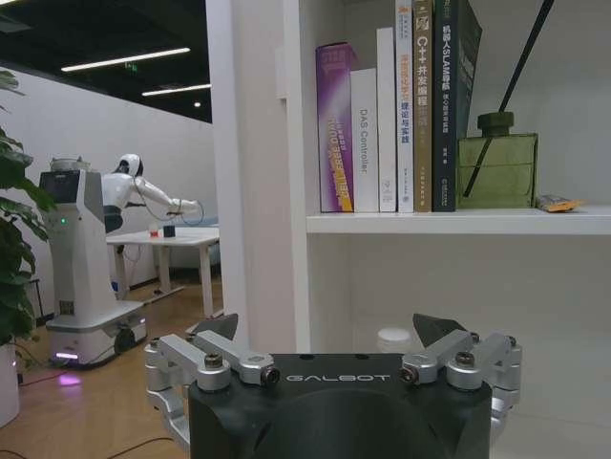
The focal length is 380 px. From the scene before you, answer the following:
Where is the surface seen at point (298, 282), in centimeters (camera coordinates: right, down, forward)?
(-0.9, 5.7, 43.9)

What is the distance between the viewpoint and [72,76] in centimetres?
687.7

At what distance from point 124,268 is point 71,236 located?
1283 mm

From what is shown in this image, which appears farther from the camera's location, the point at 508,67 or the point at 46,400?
the point at 46,400

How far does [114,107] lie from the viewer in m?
4.22

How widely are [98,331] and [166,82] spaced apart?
17.262 feet

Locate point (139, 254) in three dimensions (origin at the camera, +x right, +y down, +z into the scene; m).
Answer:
(-1.814, 0.234, 4.083)

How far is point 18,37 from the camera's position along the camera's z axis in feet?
20.07

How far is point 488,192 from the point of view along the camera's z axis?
467mm

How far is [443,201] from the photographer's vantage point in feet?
1.40

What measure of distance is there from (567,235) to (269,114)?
20.71 inches

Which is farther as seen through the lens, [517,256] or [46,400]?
[46,400]

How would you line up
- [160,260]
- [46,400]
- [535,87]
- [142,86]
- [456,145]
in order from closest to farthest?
[456,145] < [535,87] < [46,400] < [160,260] < [142,86]

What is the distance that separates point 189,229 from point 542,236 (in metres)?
3.45

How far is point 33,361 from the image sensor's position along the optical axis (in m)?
2.55

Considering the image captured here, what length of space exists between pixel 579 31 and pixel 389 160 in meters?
0.35

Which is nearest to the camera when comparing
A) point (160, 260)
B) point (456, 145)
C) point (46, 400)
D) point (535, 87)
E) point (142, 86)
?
point (456, 145)

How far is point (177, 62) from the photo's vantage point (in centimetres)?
646.3

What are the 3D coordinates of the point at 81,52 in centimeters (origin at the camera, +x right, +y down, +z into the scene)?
(-394.7, -319.1, 655.6)

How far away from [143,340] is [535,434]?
2.78 meters

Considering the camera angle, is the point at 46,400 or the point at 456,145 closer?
the point at 456,145

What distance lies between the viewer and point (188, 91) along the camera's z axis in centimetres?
652.3

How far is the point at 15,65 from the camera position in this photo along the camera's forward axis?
5921 millimetres
